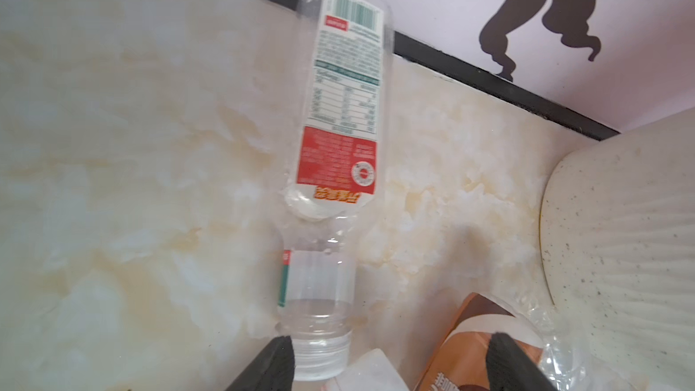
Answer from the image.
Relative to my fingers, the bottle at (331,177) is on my left.
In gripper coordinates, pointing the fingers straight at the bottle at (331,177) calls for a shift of 28 millimetres left and 21 millimetres up.
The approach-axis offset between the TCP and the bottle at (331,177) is 79 millimetres.
